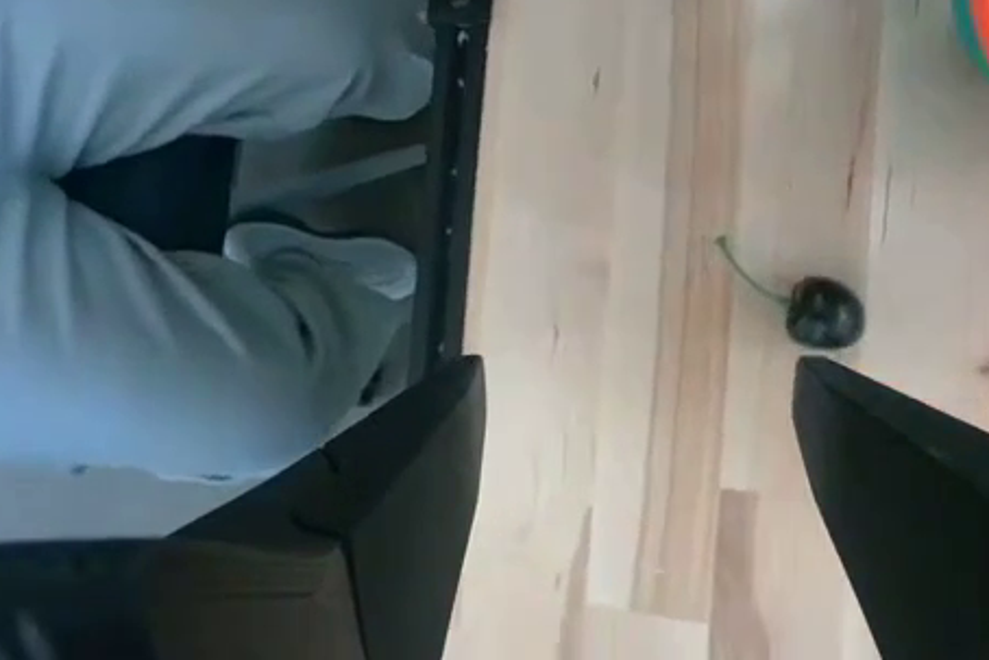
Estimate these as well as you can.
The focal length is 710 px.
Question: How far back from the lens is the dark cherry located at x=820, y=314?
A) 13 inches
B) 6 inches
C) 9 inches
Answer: C

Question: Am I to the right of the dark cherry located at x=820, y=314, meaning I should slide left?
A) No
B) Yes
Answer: A

